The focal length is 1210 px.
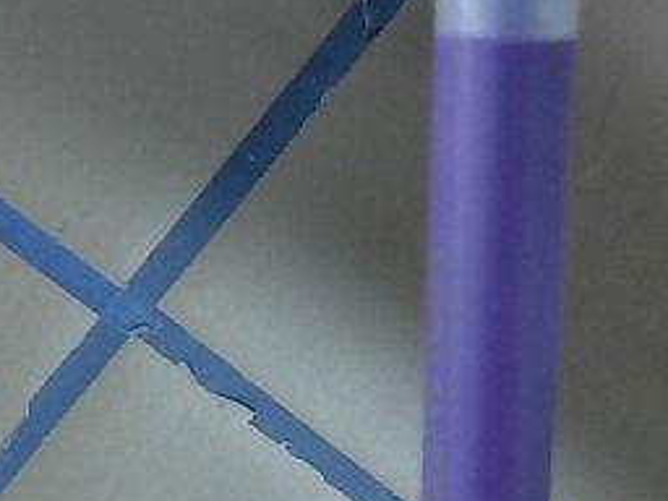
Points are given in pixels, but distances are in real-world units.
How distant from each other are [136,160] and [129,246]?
0.024m

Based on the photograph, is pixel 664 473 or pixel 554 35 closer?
pixel 554 35

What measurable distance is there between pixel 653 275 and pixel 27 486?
0.190m

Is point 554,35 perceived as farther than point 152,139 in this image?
No

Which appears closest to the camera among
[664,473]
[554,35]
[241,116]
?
[554,35]

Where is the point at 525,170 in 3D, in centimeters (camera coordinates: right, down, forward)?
(2.1, -0.9, 13.0)

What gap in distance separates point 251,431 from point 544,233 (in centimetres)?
22.6

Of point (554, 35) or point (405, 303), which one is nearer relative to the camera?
point (554, 35)

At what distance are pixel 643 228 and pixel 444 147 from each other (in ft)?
0.677

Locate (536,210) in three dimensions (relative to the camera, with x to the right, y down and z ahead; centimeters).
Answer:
(2.2, -0.4, 13.2)

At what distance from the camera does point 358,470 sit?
34.9cm

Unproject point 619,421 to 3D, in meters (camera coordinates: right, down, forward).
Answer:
(0.082, 0.049, 0.342)

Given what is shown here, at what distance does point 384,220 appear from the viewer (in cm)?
32.9

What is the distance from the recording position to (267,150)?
32.6cm

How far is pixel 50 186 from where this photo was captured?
33.1 cm

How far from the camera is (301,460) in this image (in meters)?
0.349

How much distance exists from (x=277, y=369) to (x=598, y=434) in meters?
0.094

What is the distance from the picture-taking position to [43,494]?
35.5 cm

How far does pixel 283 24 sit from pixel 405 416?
114mm

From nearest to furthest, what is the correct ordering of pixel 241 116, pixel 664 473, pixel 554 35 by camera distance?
pixel 554 35, pixel 241 116, pixel 664 473

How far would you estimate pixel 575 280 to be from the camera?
1.088ft

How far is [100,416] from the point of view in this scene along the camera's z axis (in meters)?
0.348

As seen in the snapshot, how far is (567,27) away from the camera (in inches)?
5.08
